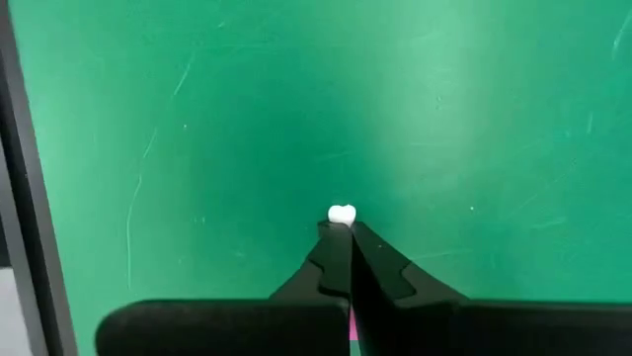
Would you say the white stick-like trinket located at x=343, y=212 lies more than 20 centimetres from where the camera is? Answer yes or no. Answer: no
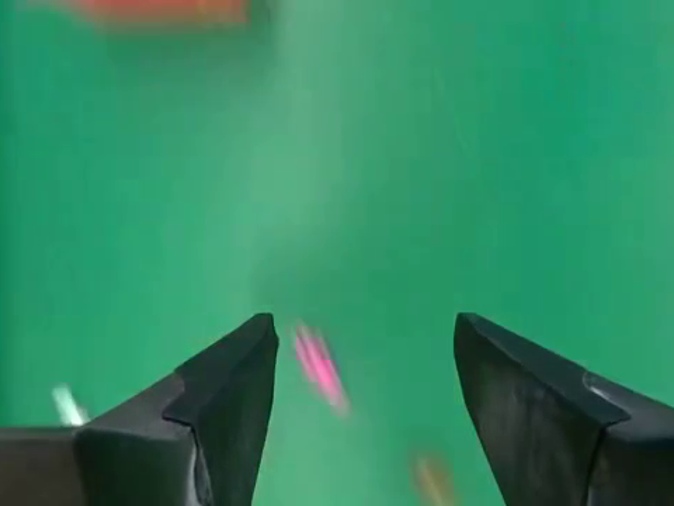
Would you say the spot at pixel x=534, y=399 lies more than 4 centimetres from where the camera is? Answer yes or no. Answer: yes
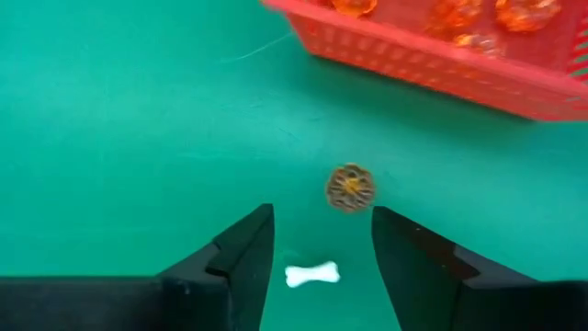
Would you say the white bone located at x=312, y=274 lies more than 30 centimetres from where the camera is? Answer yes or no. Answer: no
